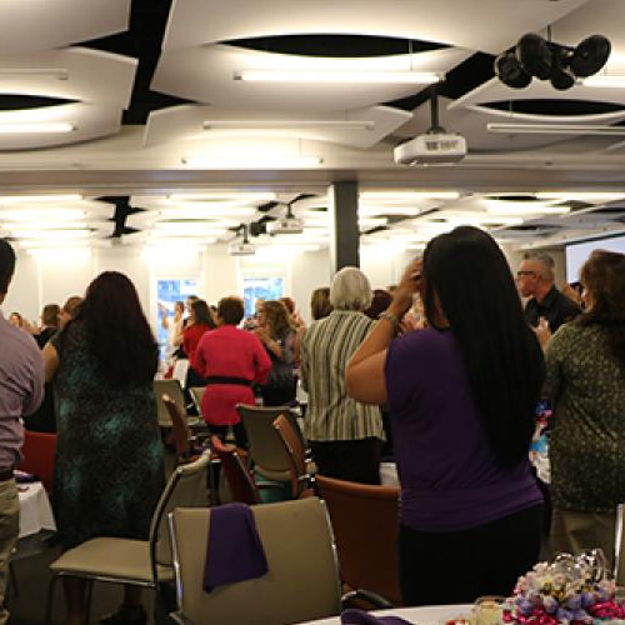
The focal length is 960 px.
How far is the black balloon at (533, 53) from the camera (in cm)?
596.5
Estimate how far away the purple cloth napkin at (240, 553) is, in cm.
266.6
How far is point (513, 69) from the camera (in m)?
6.352
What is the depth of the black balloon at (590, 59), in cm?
603.5
